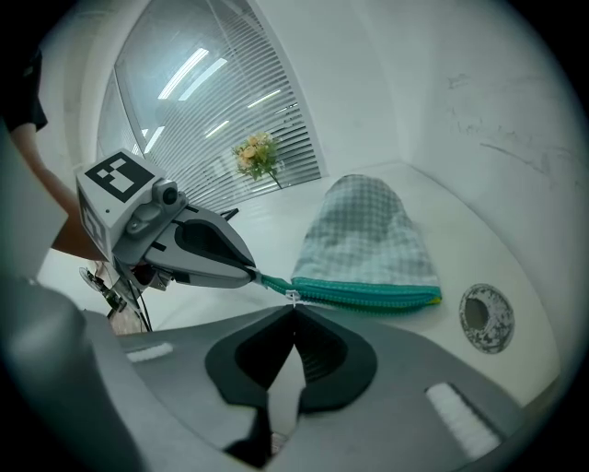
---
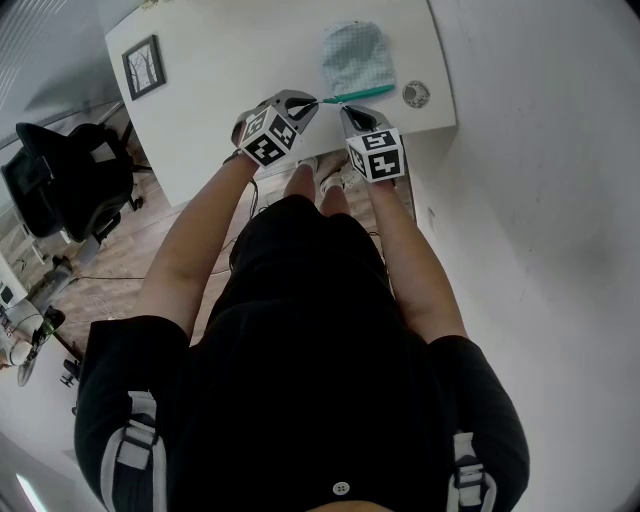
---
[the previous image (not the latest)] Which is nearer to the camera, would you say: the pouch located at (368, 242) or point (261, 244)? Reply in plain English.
Measured from the camera, the closer of the pouch located at (368, 242) and point (261, 244) is the pouch located at (368, 242).
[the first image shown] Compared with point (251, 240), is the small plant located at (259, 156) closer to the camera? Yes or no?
no
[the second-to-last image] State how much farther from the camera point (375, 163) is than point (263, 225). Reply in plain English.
Behind point (263, 225), at a greater camera distance, sits point (375, 163), by 90 mm.
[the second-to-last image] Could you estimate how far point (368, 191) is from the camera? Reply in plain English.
Point (368, 191) lies at roughly 175 mm from the camera.
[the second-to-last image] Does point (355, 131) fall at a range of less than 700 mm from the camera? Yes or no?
yes
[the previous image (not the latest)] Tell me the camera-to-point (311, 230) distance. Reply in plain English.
Point (311, 230) has a depth from the camera of 193 mm.
